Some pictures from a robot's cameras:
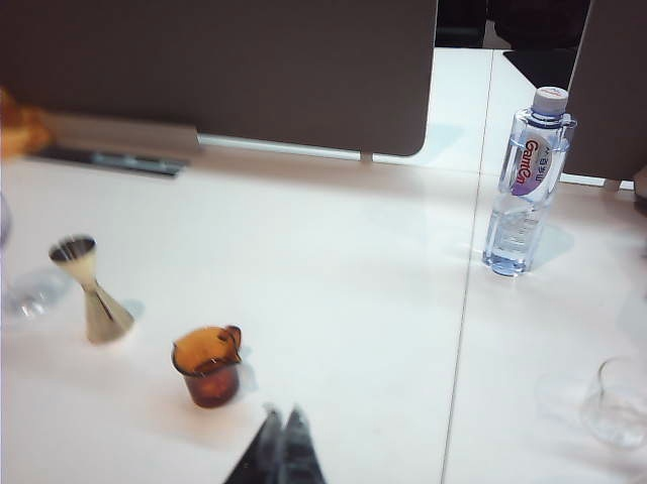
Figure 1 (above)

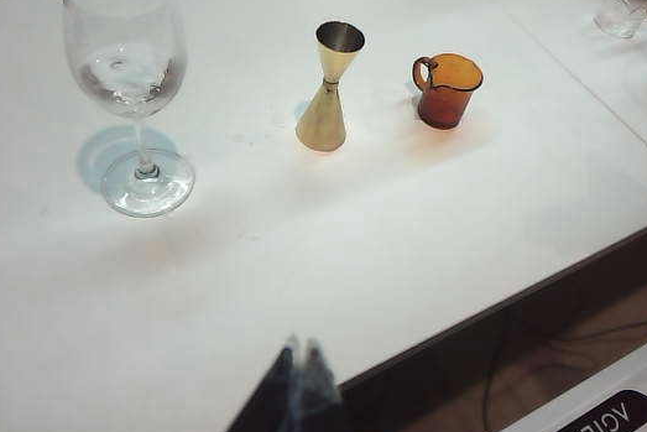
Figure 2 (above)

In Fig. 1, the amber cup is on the left.
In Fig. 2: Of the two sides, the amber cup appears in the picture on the right.
